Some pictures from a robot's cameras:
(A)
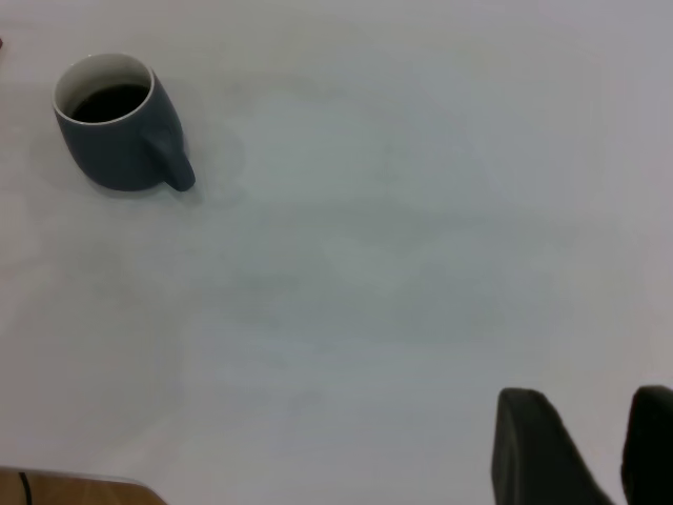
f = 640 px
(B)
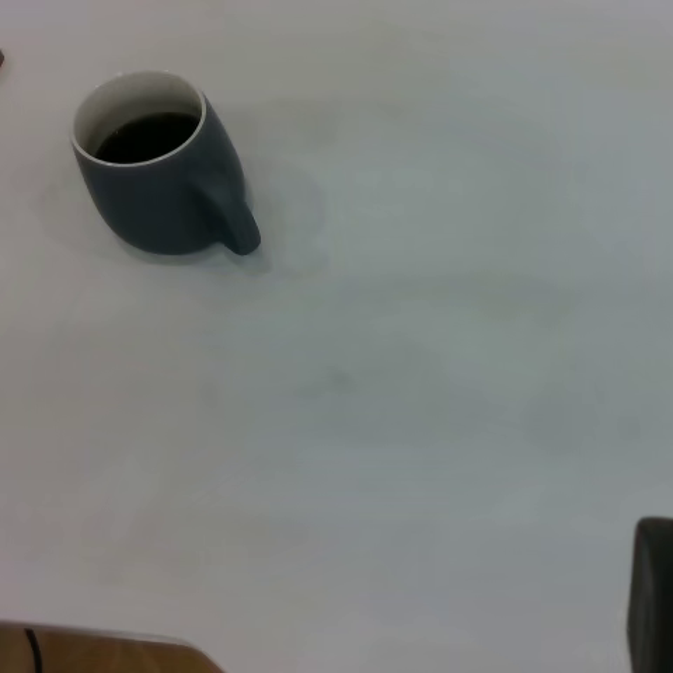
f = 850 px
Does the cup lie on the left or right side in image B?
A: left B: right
A
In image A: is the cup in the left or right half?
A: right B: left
B
